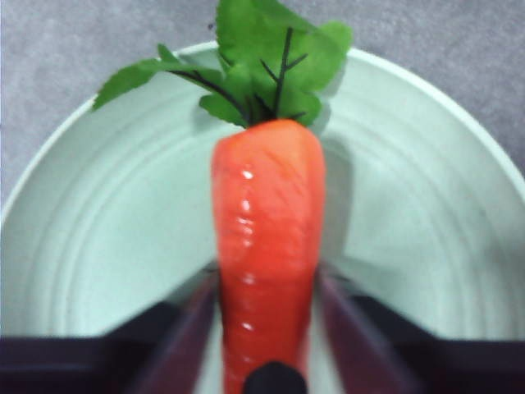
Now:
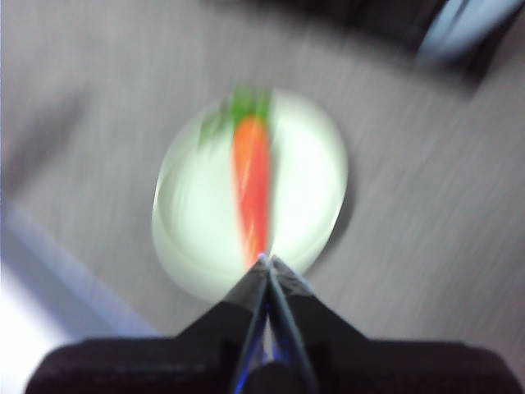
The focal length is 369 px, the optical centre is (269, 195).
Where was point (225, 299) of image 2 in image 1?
on the gripper
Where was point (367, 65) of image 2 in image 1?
out of view
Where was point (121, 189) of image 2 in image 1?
out of view
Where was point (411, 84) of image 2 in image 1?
out of view
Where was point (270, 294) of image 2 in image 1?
on the gripper
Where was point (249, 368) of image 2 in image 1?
on the gripper
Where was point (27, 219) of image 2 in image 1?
out of view
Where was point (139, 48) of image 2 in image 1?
out of view
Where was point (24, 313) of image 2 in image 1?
out of view
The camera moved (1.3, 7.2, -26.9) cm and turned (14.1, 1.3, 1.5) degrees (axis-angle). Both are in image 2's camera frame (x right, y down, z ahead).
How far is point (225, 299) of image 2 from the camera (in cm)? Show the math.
In image 1: it moves with the camera, so can't triangulate
Depth ≈ 9.8 cm
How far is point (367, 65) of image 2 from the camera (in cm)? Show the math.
In image 1: out of view, so can't triangulate
Depth ≈ 44.1 cm
